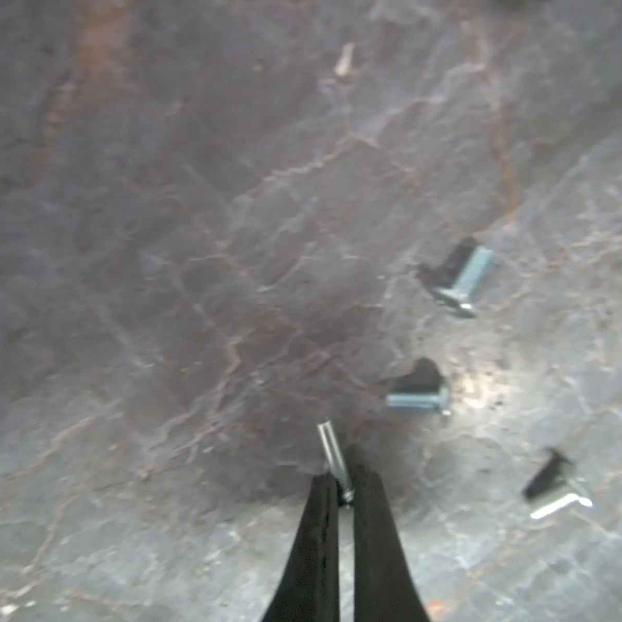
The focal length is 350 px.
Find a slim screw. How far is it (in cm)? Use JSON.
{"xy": [411, 400], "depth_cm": 9.2}
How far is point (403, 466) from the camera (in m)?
0.097
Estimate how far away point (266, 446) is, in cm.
9.6
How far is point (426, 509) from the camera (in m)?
0.099
